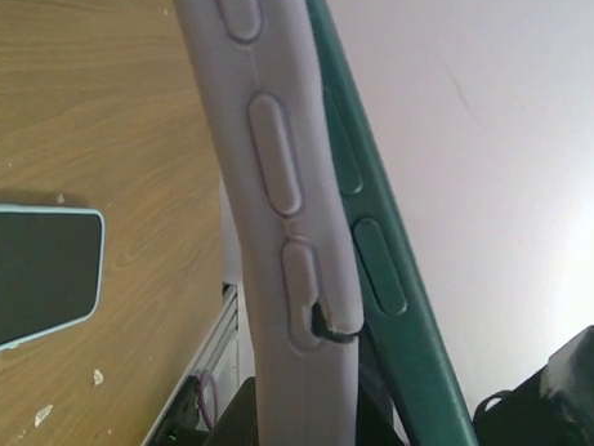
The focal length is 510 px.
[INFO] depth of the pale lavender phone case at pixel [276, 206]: 54 millimeters
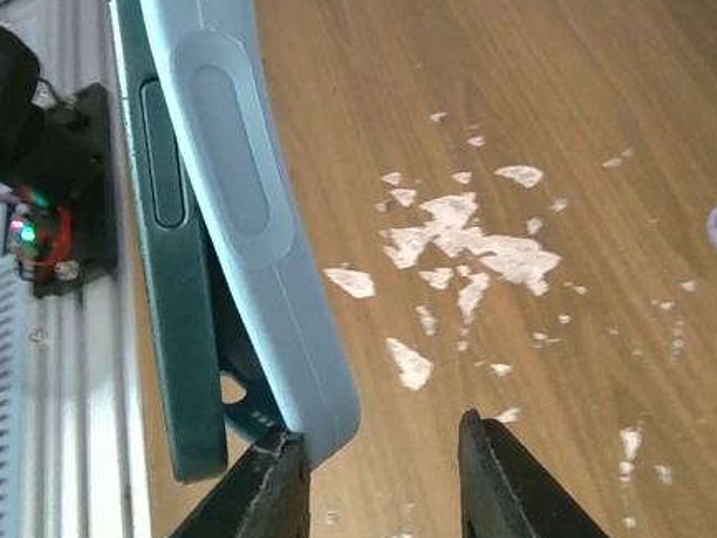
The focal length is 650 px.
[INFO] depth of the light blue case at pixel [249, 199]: 75 millimeters
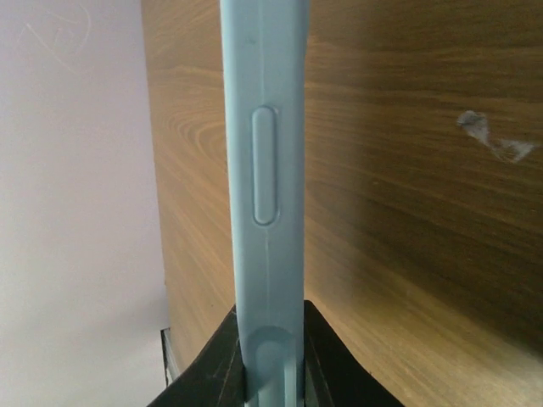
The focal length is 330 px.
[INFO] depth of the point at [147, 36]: 407 millimeters
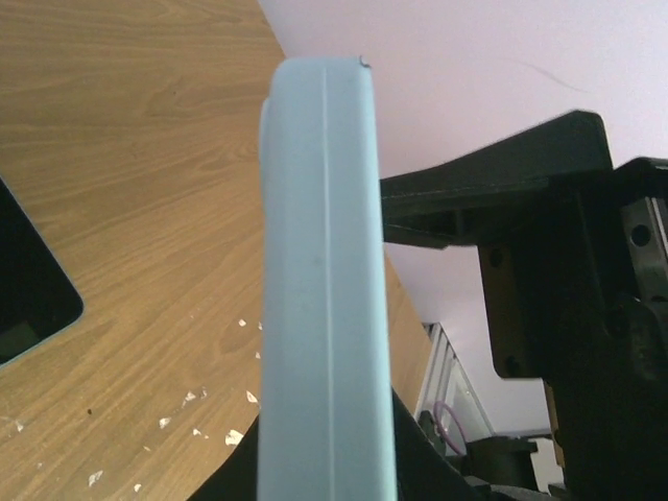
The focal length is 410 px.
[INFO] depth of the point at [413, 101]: 612 millimeters
